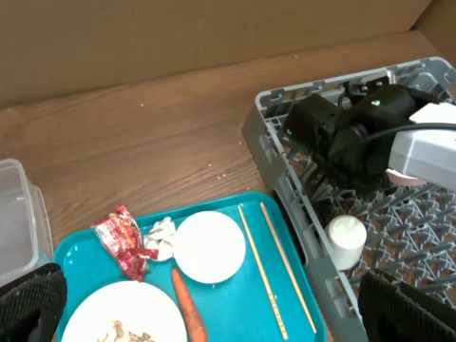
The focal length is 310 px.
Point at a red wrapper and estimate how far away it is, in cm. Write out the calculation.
Position in the image: (125, 243)
Opposite edges: (106, 216), (146, 269)
Apparent span = √((146 - 106)² + (269 - 216)²) = 66 px
Real span ≈ 11.3 cm
Depth = focal length · real span / apparent span = 310 · 11.3 / 66 = 53.1 cm
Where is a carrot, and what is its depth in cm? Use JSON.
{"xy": [191, 309], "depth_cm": 49.2}
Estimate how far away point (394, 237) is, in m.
0.593
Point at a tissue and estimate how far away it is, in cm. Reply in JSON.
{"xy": [161, 236], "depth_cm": 52.6}
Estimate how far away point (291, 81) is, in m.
0.769
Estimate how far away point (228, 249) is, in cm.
51.5
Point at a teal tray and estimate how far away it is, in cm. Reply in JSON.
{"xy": [232, 304], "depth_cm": 51.9}
